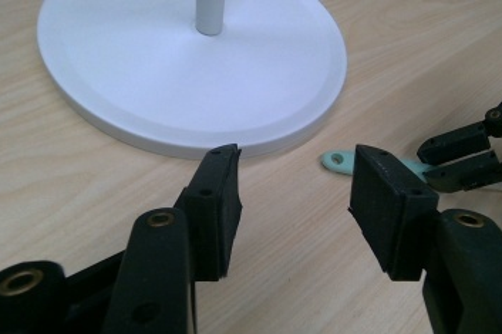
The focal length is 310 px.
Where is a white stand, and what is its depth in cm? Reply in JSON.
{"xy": [182, 90], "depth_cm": 18.8}
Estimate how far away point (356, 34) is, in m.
0.27
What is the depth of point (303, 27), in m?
0.24
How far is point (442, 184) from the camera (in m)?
0.19
